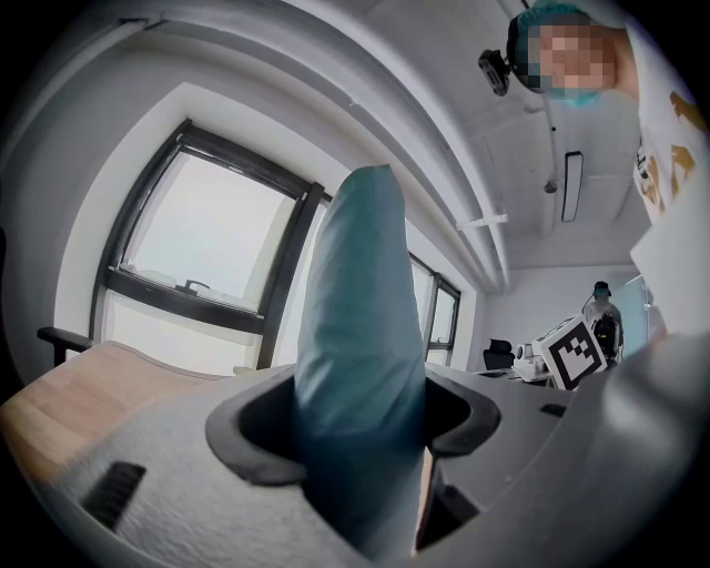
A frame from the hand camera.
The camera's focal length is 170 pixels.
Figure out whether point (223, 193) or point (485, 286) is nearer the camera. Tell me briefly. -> That would be point (223, 193).
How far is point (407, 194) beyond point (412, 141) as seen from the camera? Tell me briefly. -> My estimate is 41.6 centimeters.
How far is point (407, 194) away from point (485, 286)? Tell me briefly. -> 249.5 centimeters
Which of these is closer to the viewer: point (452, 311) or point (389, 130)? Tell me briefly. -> That would be point (389, 130).
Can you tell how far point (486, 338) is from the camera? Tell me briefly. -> Point (486, 338) sits about 254.0 centimeters away.
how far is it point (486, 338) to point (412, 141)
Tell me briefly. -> About 333.0 centimeters.
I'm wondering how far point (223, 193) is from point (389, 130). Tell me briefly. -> I get 96.9 centimeters.
